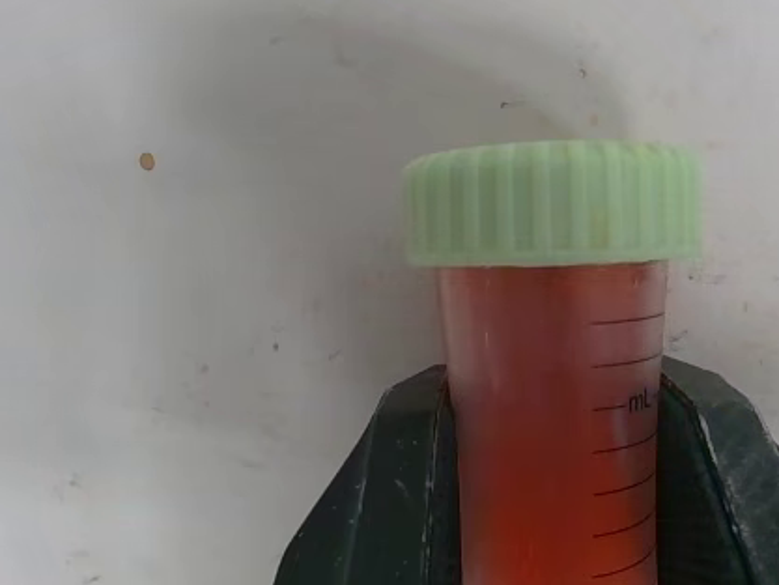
* **the pale green ribbed cap measured length:** 1.3 inches.
* **the pale green ribbed cap width:** 0.5 inches.
* **measured depth of the pale green ribbed cap:** 2.8 inches.
